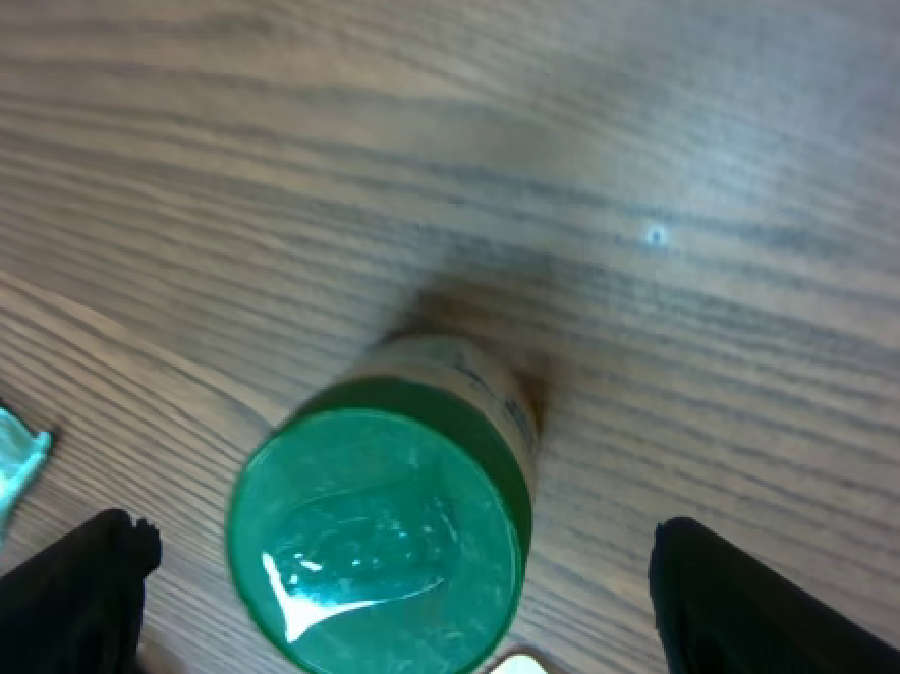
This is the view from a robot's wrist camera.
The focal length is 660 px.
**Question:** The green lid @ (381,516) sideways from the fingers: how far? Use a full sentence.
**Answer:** To be in line with the green lid @ (381,516), the fingertips should slide 7 mm left.

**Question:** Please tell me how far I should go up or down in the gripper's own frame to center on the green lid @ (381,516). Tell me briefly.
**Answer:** The gripper should go 25 mm down.

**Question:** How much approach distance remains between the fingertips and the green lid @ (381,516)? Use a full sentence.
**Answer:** Only counting the approach direction, the green lid @ (381,516) is forward of the fingertip plane by 34 mm.

